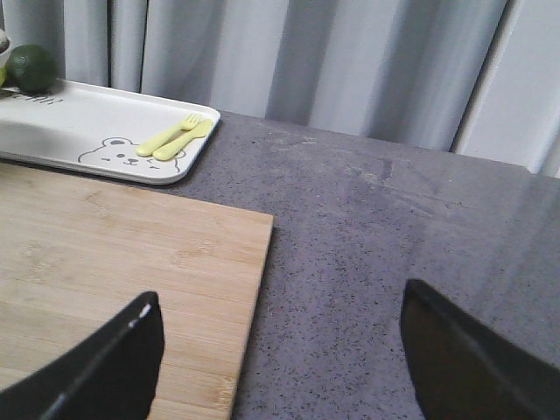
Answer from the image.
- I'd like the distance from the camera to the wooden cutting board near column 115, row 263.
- It's 34.0 cm away.
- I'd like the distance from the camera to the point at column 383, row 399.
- It's 29.0 cm away.
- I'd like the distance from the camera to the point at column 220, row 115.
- It's 69.0 cm away.
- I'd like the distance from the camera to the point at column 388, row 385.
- It's 30.0 cm away.
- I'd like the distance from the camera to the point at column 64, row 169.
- It's 48.3 cm away.
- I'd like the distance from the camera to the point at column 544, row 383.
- It's 6.8 cm away.
